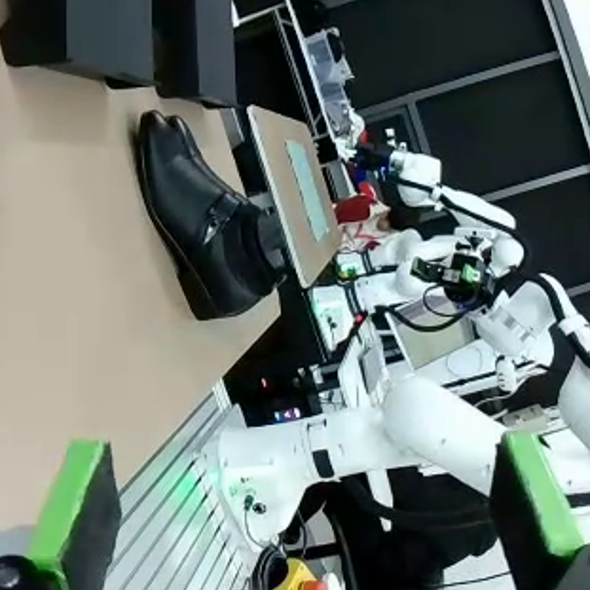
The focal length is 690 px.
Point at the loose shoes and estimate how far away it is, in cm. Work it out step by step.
Location: (202, 213)
Edges: (157, 229), (240, 191)
Apparent span = √((240 - 157)² + (229 - 191)²) = 91 px
Physical span ≈ 11.2 cm
Distance from the camera = focal length × physical span / apparent span = 690 × 11.2 / 91 = 84.9 cm
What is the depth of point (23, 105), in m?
0.574
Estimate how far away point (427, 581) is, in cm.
237.2
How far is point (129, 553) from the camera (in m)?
0.762
